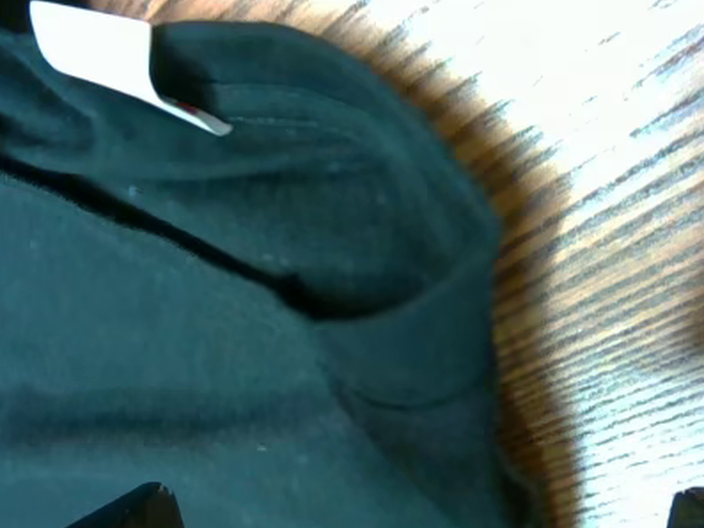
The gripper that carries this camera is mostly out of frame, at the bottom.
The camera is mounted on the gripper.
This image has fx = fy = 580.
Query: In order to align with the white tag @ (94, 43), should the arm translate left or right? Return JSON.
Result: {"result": "left"}
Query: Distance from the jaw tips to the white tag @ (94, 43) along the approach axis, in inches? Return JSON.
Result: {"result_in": 2.6}
